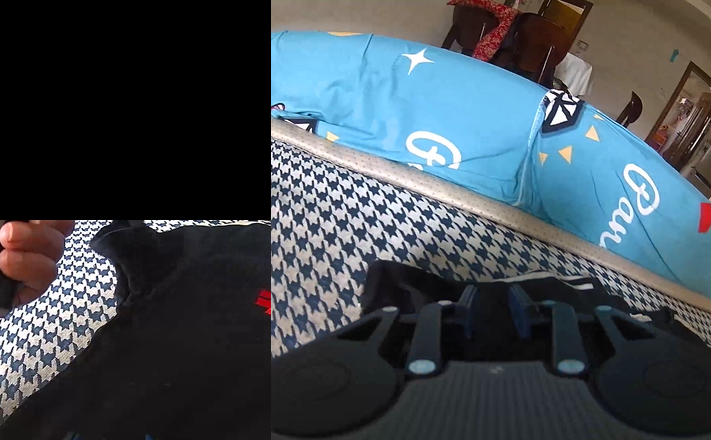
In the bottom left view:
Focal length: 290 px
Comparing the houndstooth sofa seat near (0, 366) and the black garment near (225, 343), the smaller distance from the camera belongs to the black garment.
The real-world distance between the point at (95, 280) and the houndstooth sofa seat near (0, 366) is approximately 15.0 centimeters.
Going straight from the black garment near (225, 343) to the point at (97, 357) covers 9.7 centimeters.
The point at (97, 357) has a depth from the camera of 22.3 centimeters.
